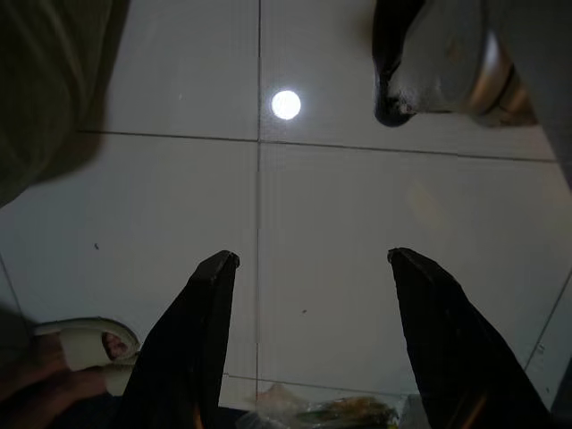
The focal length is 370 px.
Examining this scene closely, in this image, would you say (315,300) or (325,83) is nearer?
(325,83)

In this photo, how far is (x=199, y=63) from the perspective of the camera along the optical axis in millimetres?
602

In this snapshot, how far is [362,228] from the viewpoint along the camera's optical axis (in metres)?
0.685

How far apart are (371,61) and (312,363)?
64.3cm

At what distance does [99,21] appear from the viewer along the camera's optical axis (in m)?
0.499

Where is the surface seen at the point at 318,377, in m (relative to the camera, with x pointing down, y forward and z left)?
(0.390, 0.846, -0.070)

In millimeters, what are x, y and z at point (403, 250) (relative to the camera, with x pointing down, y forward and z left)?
(11, 103, -32)

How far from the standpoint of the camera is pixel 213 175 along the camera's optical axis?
67.4 cm

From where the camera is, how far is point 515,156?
614mm

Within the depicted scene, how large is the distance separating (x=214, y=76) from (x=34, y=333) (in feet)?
2.492

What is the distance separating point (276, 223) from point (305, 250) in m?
0.078

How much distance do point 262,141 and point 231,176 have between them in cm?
8.7

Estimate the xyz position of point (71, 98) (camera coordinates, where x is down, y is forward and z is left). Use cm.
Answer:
(-15.0, 49.1, 29.3)

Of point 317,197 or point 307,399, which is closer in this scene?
point 317,197

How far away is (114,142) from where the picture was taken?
0.669 metres

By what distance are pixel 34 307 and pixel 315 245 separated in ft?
2.256

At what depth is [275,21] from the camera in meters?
0.568

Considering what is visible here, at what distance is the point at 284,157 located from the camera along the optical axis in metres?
0.651

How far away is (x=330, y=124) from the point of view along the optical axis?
0.621 m

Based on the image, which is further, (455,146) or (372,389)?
(372,389)

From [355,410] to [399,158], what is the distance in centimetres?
62.3
